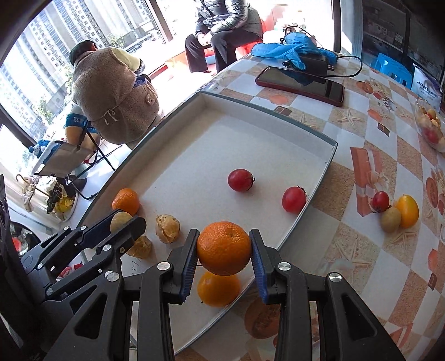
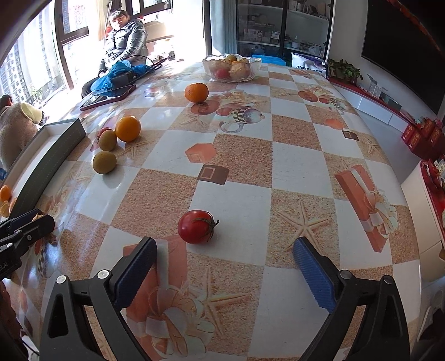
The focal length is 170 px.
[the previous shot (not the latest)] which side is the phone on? Right
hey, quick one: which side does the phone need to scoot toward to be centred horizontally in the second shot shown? Right
